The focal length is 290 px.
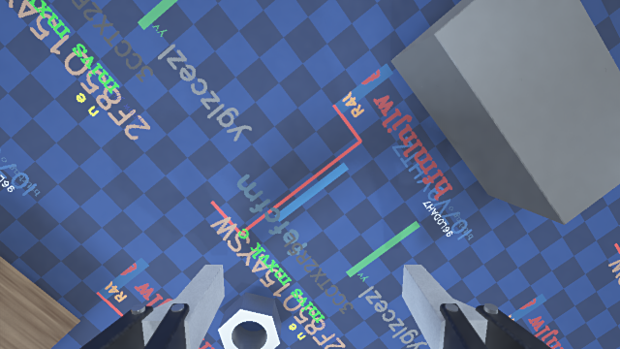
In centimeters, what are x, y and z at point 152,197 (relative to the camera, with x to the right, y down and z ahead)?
(-9.1, 1.3, 16.7)

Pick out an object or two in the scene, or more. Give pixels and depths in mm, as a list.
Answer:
- nut (251,311): 165 mm
- block (523,100): 114 mm

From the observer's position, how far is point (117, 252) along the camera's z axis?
17.2 centimetres

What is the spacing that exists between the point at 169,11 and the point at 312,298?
18.3cm

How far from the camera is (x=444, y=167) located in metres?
0.171

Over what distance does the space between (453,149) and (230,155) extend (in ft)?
0.430

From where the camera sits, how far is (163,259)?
17.4cm

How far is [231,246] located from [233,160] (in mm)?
53

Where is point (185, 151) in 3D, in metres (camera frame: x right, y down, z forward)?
(-0.071, -0.013, 0.163)

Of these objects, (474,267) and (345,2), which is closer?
(345,2)

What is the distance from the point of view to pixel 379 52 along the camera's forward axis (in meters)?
0.157

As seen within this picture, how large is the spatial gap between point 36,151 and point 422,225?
22.7cm

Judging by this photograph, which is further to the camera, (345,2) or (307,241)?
(307,241)

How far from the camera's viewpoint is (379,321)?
0.189 meters

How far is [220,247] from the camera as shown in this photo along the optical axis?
0.174 meters

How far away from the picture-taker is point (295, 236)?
175 millimetres

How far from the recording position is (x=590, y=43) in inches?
4.37
